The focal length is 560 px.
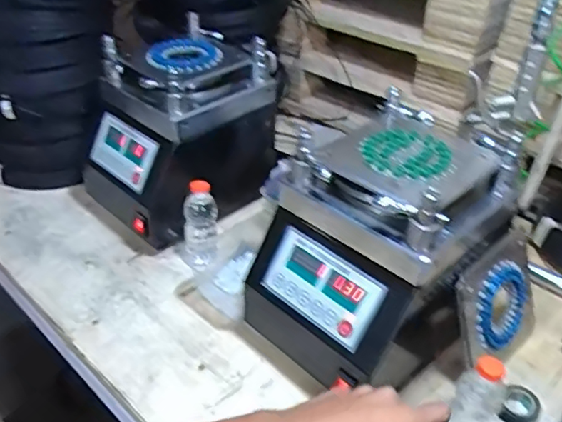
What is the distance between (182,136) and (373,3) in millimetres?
890

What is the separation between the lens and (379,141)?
70.6cm

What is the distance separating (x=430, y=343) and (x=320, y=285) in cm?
21.6

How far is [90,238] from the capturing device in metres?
0.98

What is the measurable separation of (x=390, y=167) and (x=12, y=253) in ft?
2.23

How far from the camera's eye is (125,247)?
3.205 ft

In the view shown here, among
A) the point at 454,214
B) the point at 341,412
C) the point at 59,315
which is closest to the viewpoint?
the point at 341,412

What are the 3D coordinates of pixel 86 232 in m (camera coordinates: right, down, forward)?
(-0.351, 0.039, 0.991)

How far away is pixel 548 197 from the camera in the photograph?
1.07 m

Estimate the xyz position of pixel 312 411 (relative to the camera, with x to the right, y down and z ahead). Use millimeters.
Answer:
(25, 159, 431)

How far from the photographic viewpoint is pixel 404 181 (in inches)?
24.95

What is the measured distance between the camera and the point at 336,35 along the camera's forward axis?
147.3 centimetres

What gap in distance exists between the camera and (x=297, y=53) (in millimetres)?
1403

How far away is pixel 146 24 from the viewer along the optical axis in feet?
4.54

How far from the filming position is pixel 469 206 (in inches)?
25.95

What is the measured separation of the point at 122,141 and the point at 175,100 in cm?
15.5

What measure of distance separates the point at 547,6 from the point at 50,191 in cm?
89.3

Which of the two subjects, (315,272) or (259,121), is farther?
(259,121)

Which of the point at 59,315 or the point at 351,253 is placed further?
the point at 59,315

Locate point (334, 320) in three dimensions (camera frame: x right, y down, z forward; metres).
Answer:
(0.064, 0.132, 0.660)

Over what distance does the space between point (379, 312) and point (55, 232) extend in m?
0.63

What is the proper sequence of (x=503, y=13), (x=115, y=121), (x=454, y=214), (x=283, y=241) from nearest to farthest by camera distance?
(x=454, y=214)
(x=283, y=241)
(x=115, y=121)
(x=503, y=13)
